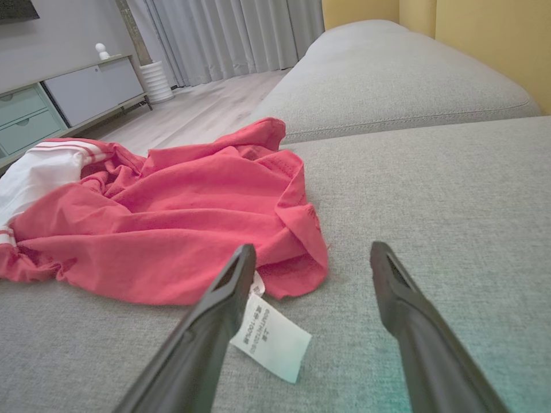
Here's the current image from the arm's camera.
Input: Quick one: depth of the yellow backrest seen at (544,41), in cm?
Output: Around 43.0 cm.
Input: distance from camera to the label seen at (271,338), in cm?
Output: Around 11.3 cm.
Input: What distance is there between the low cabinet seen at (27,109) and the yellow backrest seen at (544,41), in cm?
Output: Around 247.2 cm.
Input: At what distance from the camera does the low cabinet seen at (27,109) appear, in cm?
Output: Around 189.1 cm.
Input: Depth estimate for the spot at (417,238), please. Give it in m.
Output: Around 0.152 m.
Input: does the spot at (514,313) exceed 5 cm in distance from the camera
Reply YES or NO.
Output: YES.
